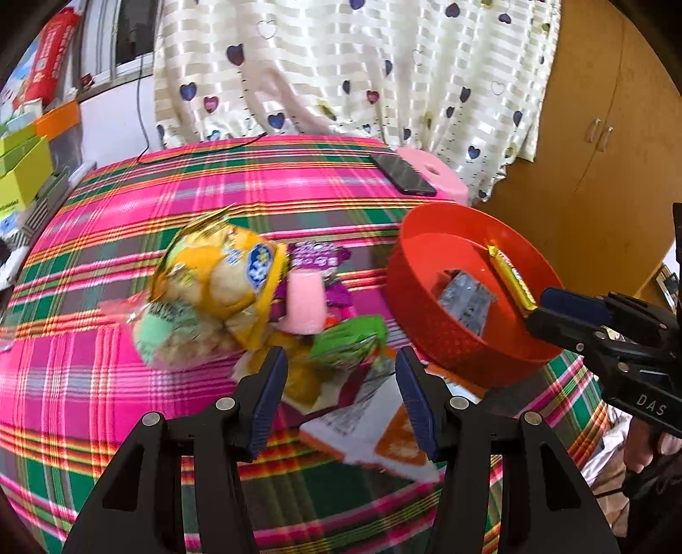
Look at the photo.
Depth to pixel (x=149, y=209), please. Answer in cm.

28.5 cm

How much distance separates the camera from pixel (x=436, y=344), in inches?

7.5 in

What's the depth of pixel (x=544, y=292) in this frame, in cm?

14.4 cm

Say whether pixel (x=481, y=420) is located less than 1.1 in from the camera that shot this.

nope

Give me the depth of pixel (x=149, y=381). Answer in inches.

6.0 in

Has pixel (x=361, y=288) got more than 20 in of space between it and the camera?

nope

